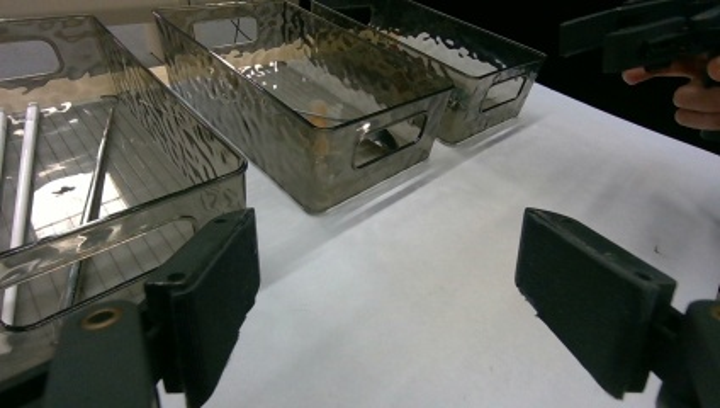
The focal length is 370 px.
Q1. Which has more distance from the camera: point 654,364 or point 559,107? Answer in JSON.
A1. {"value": "point 559,107"}

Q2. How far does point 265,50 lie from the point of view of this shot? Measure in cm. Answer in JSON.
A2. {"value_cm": 46.0}

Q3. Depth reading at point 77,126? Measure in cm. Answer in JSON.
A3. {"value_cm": 31.9}

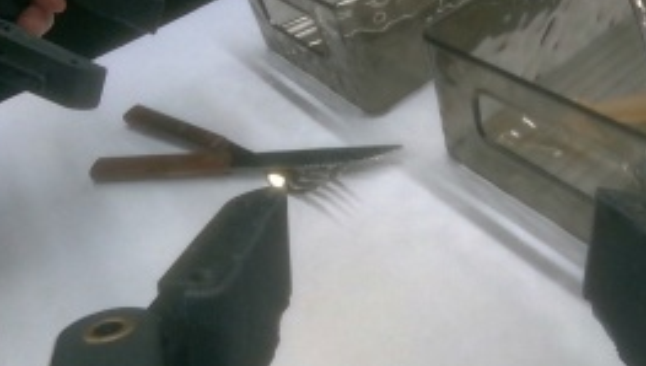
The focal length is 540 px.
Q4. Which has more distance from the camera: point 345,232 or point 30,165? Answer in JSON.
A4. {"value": "point 30,165"}

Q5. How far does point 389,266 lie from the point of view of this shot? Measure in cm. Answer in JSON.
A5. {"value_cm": 25.1}

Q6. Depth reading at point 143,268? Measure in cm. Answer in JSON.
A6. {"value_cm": 29.9}

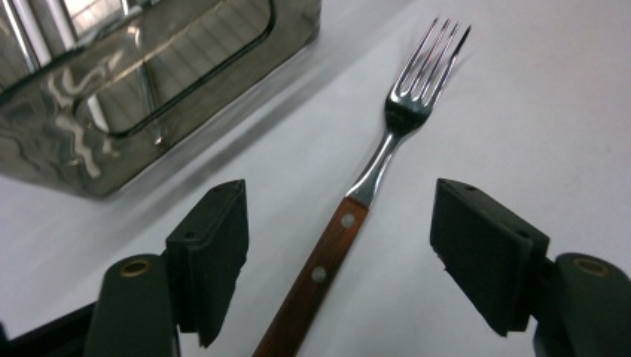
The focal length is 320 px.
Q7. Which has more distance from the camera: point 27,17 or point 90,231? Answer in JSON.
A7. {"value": "point 27,17"}

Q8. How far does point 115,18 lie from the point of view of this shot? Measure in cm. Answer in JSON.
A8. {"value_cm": 18.0}

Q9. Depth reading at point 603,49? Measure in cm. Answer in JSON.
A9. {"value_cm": 18.1}

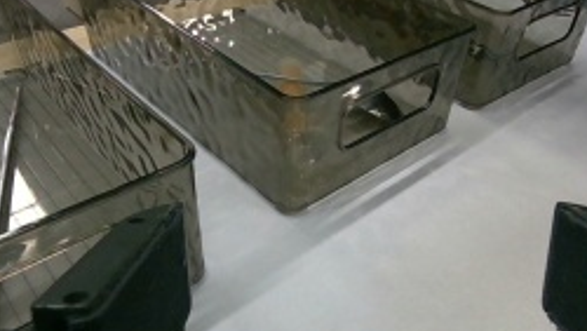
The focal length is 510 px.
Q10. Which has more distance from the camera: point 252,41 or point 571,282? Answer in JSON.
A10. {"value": "point 252,41"}

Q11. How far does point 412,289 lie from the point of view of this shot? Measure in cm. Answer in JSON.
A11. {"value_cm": 24.8}

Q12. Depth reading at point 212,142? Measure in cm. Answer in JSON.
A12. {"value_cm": 32.0}

